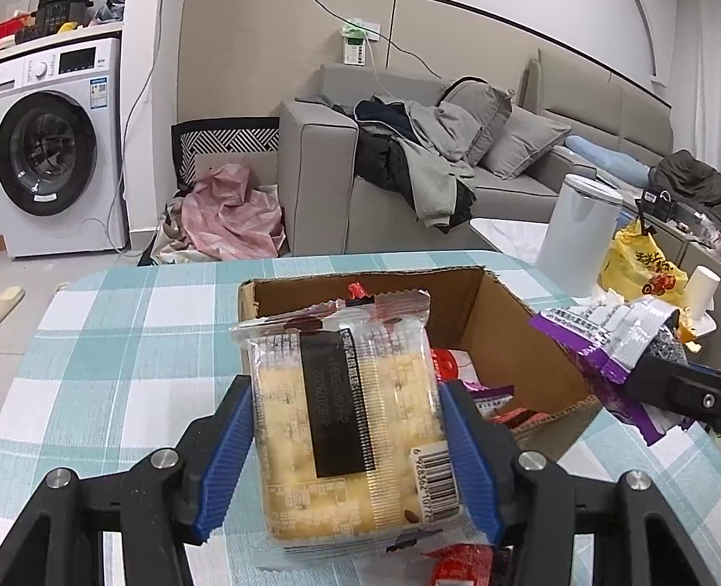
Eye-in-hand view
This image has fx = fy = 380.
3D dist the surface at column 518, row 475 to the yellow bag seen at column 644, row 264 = 94.6 centimetres
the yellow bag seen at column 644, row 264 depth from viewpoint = 74.0 centimetres
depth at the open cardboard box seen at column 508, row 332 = 28.7 centimetres
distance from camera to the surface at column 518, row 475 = 7.0 centimetres
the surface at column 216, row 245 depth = 130.8 centimetres
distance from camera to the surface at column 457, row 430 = 9.7 centimetres
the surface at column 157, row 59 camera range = 102.6 centimetres
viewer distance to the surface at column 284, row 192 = 147.5 centimetres
